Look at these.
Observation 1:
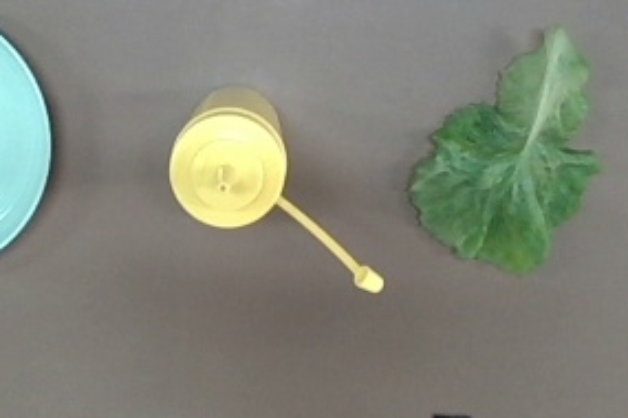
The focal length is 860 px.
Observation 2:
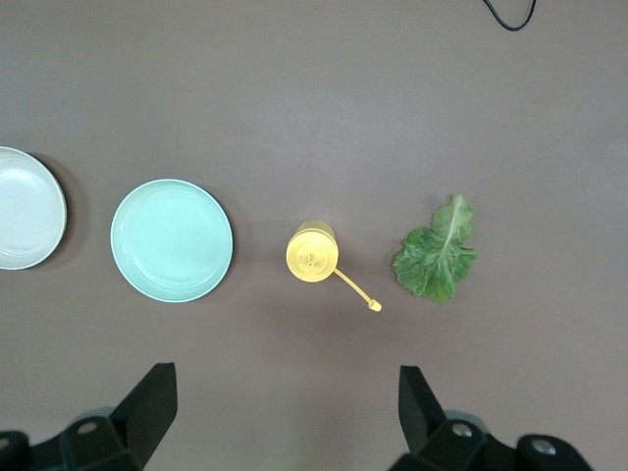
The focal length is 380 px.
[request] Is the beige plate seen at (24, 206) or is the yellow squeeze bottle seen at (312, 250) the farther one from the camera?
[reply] The beige plate.
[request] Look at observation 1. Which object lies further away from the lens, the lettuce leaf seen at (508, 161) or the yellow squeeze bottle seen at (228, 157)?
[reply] The lettuce leaf.
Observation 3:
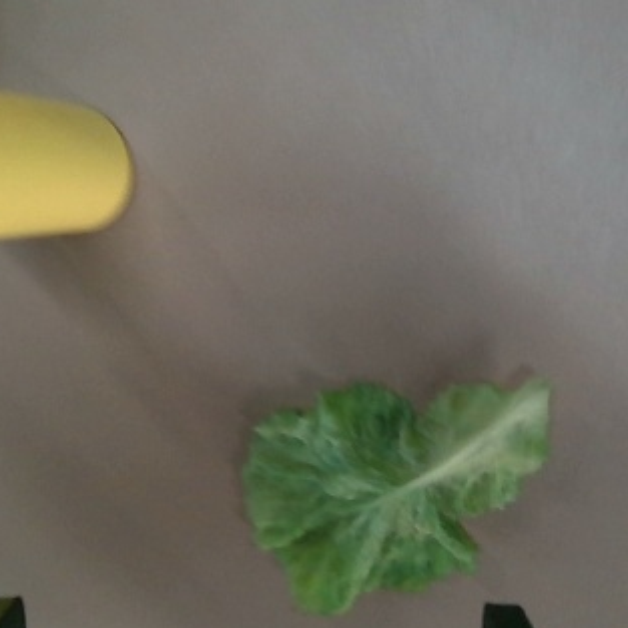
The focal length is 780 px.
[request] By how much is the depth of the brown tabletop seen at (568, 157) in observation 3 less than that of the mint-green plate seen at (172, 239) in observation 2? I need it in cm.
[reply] 26.5 cm.
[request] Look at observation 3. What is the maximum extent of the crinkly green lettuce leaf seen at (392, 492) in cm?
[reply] Roughly 15.8 cm.
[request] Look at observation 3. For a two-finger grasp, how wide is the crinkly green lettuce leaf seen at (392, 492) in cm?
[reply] Roughly 10.6 cm.
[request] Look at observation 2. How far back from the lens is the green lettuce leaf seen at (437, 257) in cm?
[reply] Roughly 58.9 cm.
